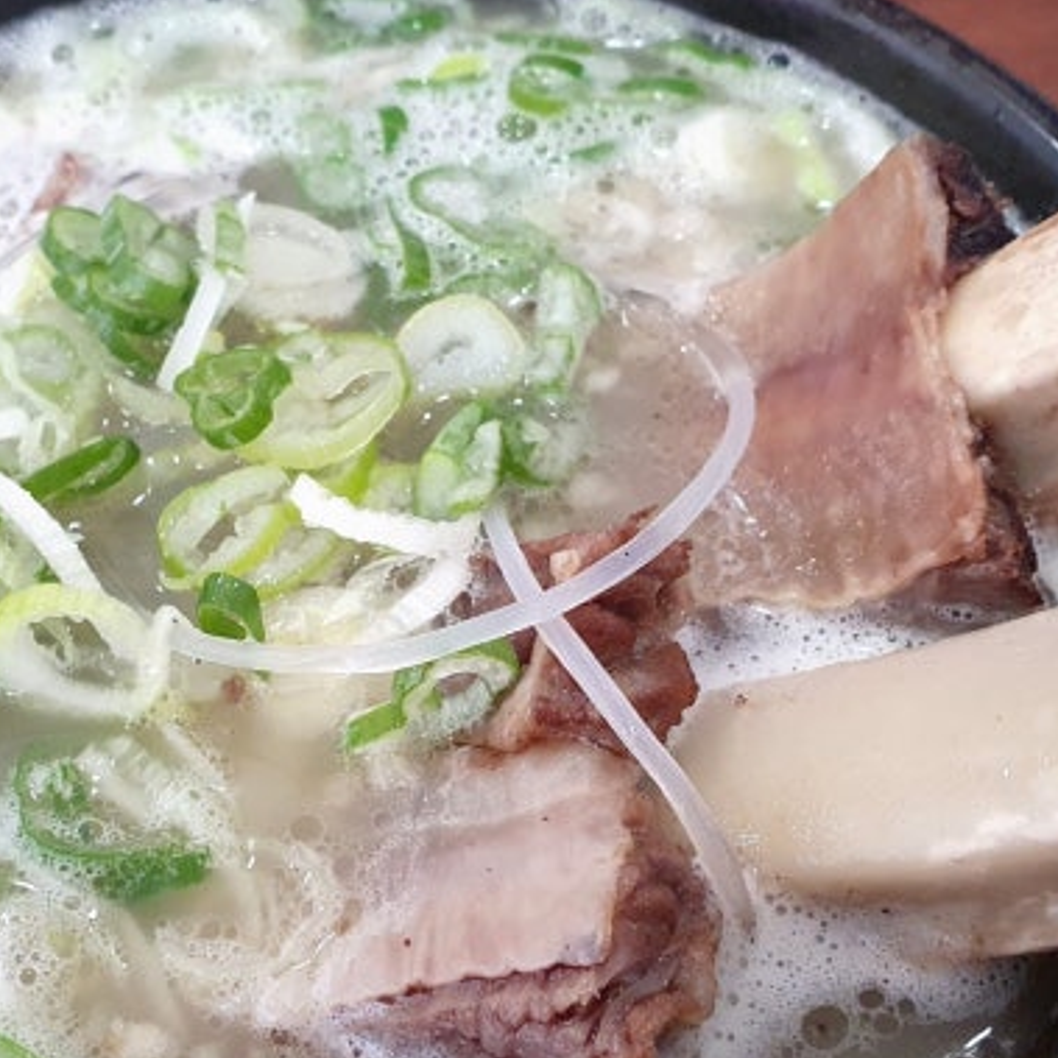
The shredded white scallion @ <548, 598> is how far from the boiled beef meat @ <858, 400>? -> ~3.9 cm.
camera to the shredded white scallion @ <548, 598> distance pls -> ~23.3 cm.
